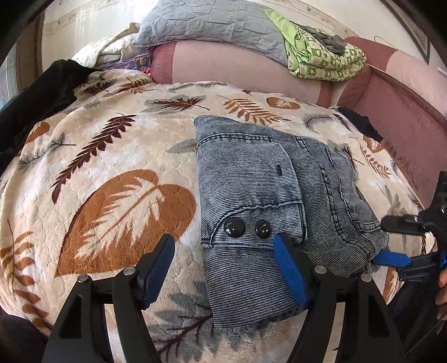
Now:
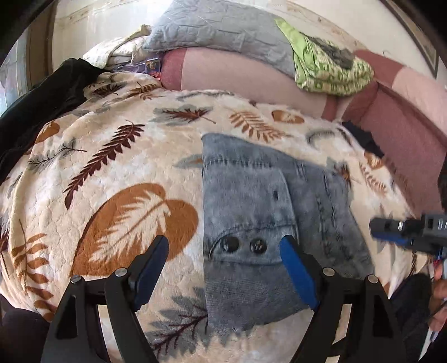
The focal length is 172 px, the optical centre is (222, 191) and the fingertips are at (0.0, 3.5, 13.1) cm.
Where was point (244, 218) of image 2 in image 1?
[247, 197]
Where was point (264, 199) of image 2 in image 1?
[267, 175]
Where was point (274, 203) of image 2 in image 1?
[278, 179]
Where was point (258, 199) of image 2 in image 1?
[260, 175]
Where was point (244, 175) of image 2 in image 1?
[242, 151]
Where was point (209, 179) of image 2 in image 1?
[203, 156]
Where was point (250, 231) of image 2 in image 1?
[254, 211]
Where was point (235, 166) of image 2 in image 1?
[231, 141]
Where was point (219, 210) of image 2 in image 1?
[217, 189]
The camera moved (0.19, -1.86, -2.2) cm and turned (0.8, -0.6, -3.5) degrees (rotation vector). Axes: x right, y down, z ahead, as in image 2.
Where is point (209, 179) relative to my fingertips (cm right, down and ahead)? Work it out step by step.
Same point in image 1: (203, 156)
Lens distortion: small
Corrected for the turn = (203, 156) rotated by (-0.8, 0.6, 3.5) degrees = (207, 157)
Parallax in y = 157 - 179 = -22 px
Pixels from centre = 157 - 191 = -34 px
Depth = (focal length * move down - pixels from centre * move ahead) / parallax = (172 * (-1.86) - (-34) * (-2.2)) / (-22) = (-319.92 - 74.8) / (-22) = -394.72 / (-22) = 17.9 cm
Right of the camera = (x - centre x) * depth / focal length = (209 - 222) * 17.9 / 172 = -1.4 cm
Down from the camera = (y - centre y) * depth / focal length = (179 - 191) * 17.9 / 172 = -1.2 cm
Offset = (right, down, depth) - fingertips = (-1.4, -1.2, 17.9) - (0.0, 3.5, 13.1) = (-1.4, -4.7, 4.8) cm
Between the fingers? no
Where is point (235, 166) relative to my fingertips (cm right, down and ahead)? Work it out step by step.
Same point in image 1: (231, 141)
Lens distortion: small
Corrected for the turn = (231, 141) rotated by (-0.8, 0.6, 3.5) degrees = (236, 144)
Parallax in y = 144 - 166 = -22 px
Pixels from centre = 144 - 191 = -47 px
Depth = (focal length * move down - pixels from centre * move ahead) / parallax = (172 * (-1.86) - (-47) * (-2.2)) / (-22) = (-319.92 - 103.4) / (-22) = -423.32 / (-22) = 19.2 cm
Right of the camera = (x - centre x) * depth / focal length = (235 - 222) * 19.2 / 172 = 1.5 cm
Down from the camera = (y - centre y) * depth / focal length = (166 - 191) * 19.2 / 172 = -2.8 cm
Offset = (right, down, depth) - fingertips = (1.5, -2.8, 19.2) - (0.0, 3.5, 13.1) = (1.5, -6.3, 6.1) cm
Between the fingers? no
